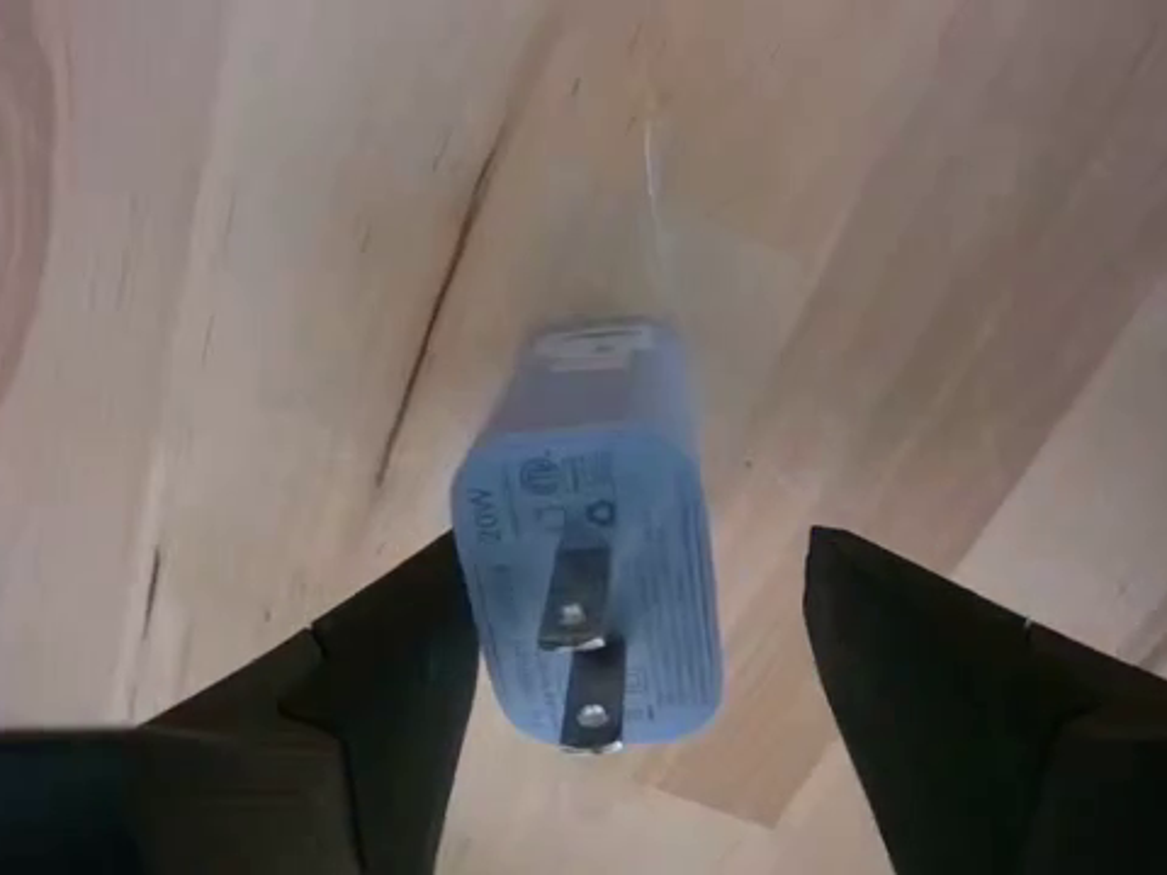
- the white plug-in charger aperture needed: 0.03m
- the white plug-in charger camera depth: 0.08m
